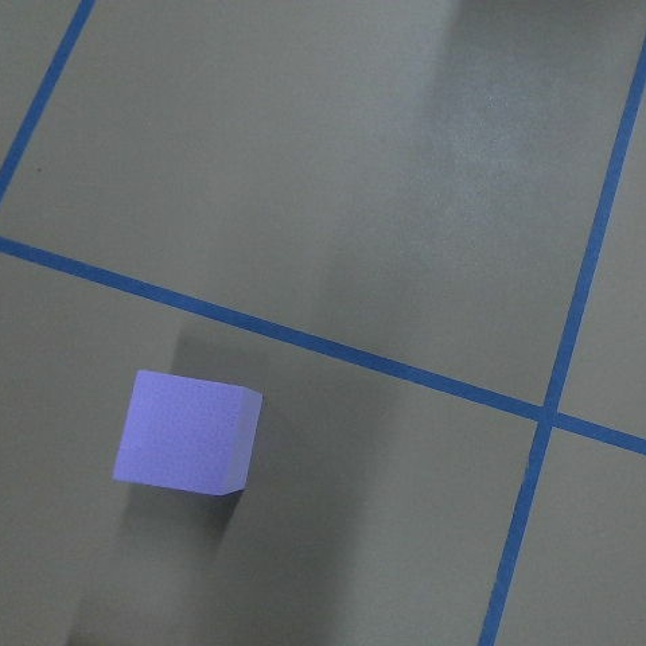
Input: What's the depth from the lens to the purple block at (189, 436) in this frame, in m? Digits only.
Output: 0.35
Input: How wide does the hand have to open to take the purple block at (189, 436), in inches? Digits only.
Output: 3
